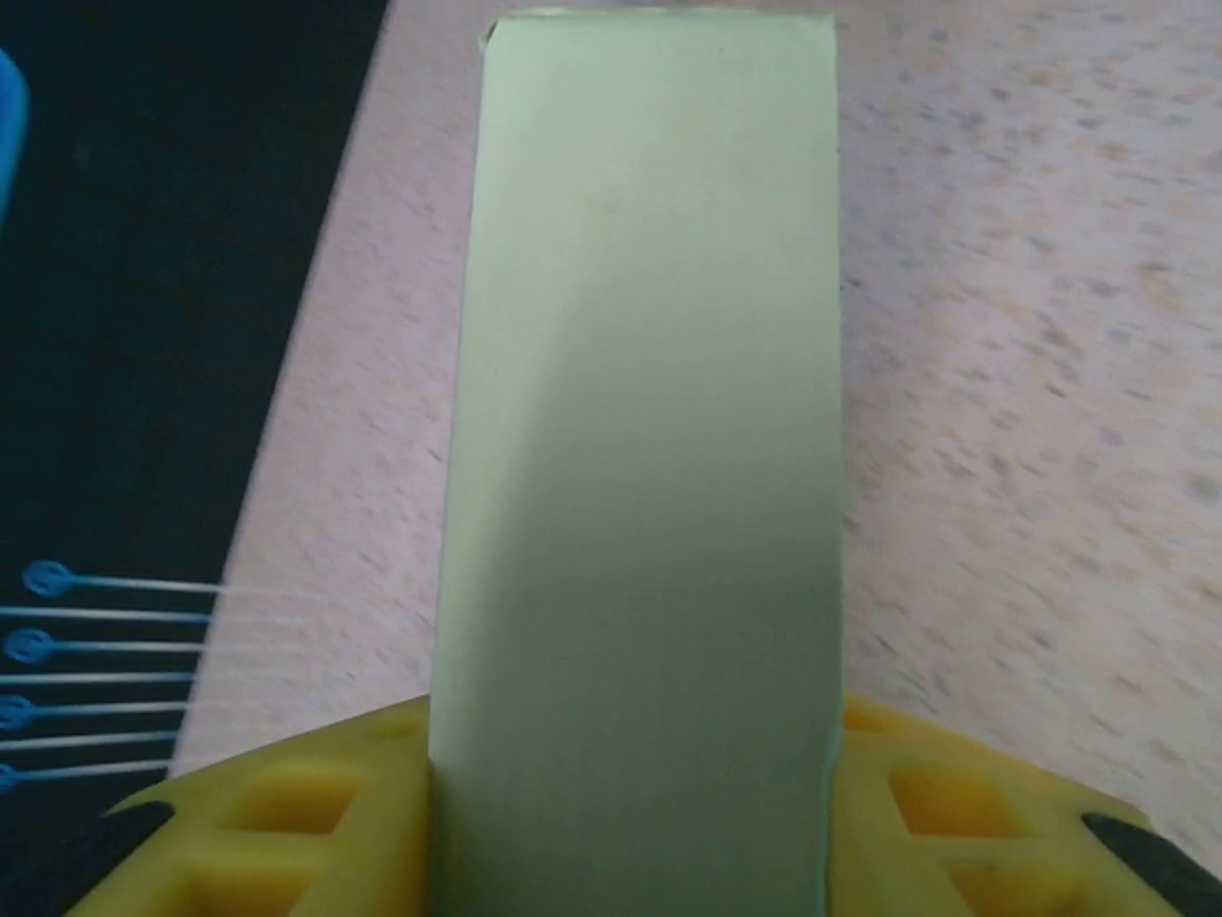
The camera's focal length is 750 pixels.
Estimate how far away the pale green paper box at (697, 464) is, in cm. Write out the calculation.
Actual span ~ 3.8 cm
Endpoints: (451, 464), (841, 464)
Apparent span = 841 - 451 = 390 px
Distance = focal length * actual span / apparent span = 750 * 3.8 / 390 = 7.3 cm
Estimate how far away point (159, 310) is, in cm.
38.5
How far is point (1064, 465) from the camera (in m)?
0.150
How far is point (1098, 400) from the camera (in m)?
0.148
